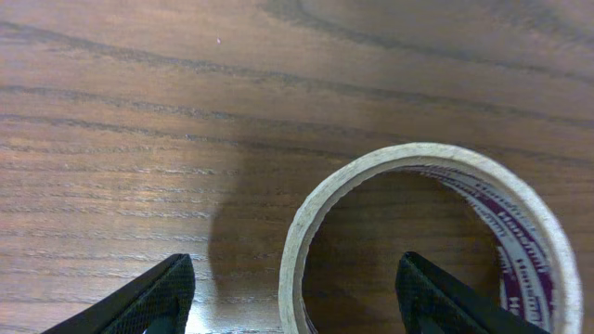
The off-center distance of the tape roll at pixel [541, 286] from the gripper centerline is 0.079 meters right.
